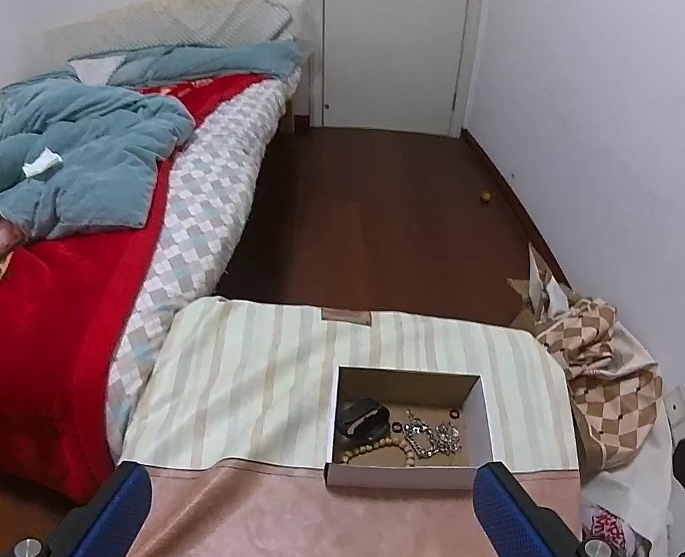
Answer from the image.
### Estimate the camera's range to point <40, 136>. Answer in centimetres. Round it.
Its depth is about 80 centimetres.

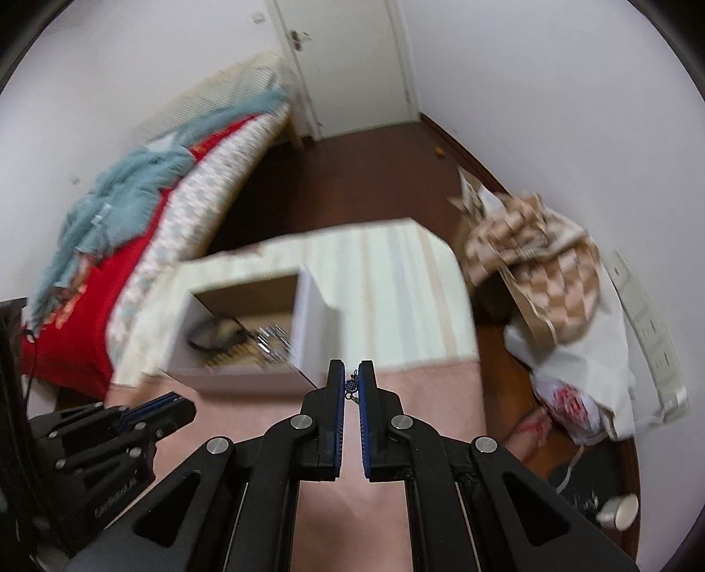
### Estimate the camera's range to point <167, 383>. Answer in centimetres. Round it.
Its depth is about 32 centimetres.

